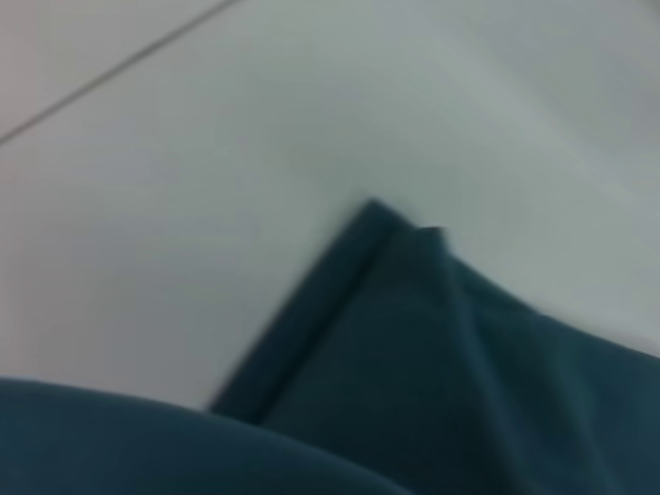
### From the camera's point of view, which is nearer: point [30, 313] or point [608, 34]? Return JSON.
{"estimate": "point [30, 313]"}

### How much distance separates the camera from point [13, 235], in cm? Return JSON.
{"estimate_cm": 41.1}

### From this vantage point, how far off is point [367, 226], in cm? Return JSON.
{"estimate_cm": 45.5}

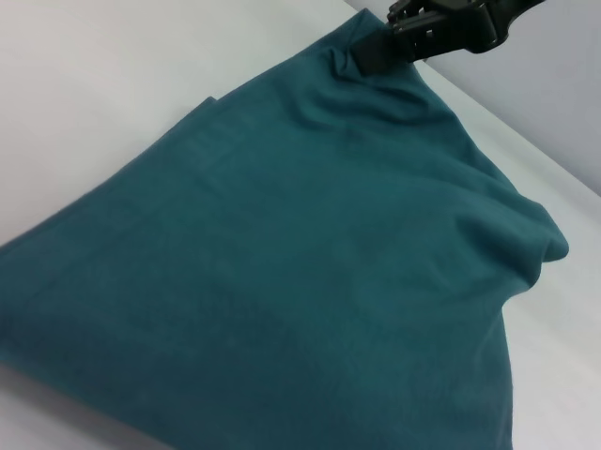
### From the camera's point of view, which is nearer: point [399, 245] or point [208, 207]? Return JSON.
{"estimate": "point [208, 207]"}

### How much distance separates the camera from point [523, 210], in cm? Return JSON.
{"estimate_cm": 49.0}

### From this vantage point, how far off is point [324, 224], in cm? Return JSON.
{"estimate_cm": 35.1}

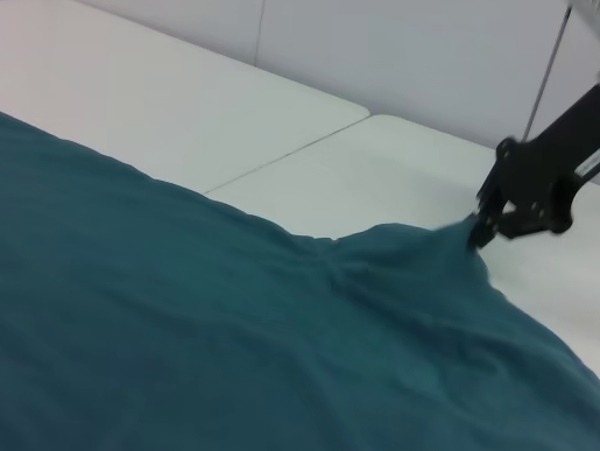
### From the camera's point of view, which is nearer: point [196, 146] or point [155, 26]? Return JSON.
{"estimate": "point [196, 146]"}

### How much distance separates the camera from point [528, 441], in cm? Return JSON.
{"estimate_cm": 41.3}

### From this vantage point, how far off is point [131, 350], in cm? Return JSON.
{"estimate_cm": 42.5}

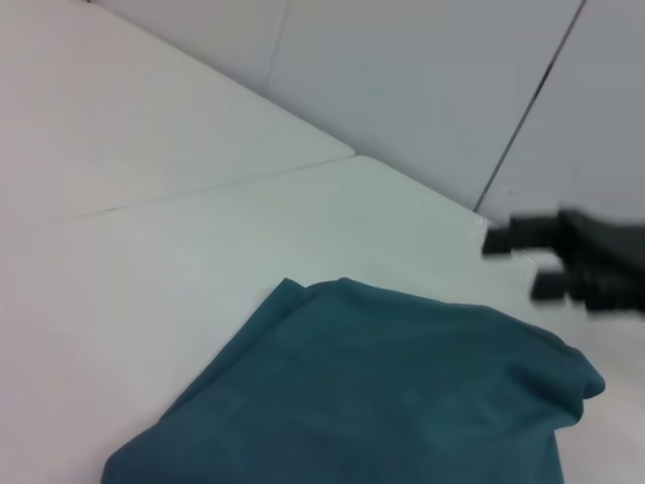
### From the camera's point of view, which is nearer: point [127, 238] or point [66, 141]? Return JSON.
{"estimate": "point [127, 238]"}

### How much distance separates the camera from point [551, 190], in cm? Return JSON.
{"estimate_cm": 78.1}

### From this vantage point, how far off is point [476, 174], in cm? Return JSON.
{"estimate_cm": 82.4}

